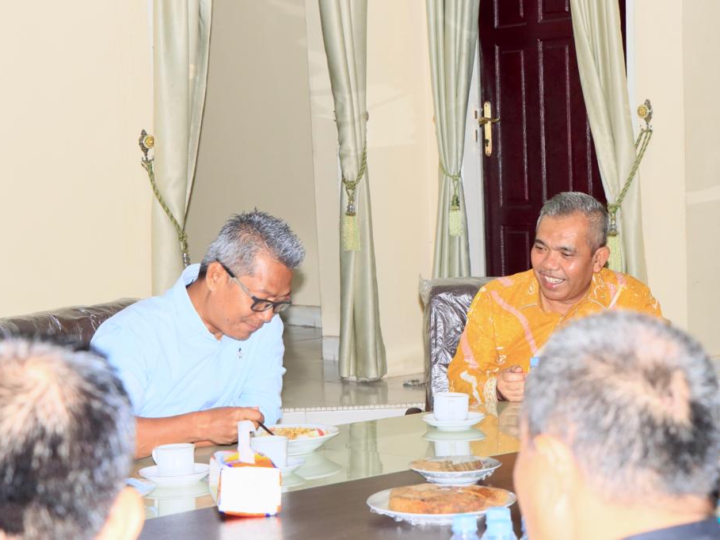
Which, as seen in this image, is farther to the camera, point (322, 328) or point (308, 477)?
point (322, 328)

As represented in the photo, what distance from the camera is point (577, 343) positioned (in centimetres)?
116

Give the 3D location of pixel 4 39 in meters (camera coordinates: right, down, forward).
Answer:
(-1.68, -1.09, 5.12)

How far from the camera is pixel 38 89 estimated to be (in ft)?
17.2

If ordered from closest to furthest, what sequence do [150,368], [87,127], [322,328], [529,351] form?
[150,368], [529,351], [87,127], [322,328]

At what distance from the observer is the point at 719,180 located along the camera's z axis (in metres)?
6.06

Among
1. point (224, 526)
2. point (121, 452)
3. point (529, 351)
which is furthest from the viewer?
point (529, 351)

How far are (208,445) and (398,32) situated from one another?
15.1ft

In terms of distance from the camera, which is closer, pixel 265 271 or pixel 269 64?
pixel 265 271

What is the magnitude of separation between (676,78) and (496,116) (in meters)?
1.39

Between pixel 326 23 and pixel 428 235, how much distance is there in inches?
60.4

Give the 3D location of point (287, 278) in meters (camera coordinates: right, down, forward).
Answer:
(-0.20, 0.02, 2.97)

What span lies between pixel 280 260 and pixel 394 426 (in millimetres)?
549

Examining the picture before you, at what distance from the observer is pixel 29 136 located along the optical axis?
5230mm

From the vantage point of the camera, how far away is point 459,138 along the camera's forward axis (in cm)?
665

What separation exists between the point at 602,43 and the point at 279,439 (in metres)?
4.30

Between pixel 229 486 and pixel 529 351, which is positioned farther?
pixel 529 351

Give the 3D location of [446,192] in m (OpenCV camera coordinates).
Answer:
(0.53, -0.48, 6.63)

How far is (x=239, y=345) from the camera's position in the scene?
3.15m

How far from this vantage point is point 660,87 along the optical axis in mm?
5938

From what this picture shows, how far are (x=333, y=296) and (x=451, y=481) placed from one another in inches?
208

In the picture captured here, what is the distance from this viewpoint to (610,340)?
1.15 meters

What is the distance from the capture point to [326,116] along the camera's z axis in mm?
7137
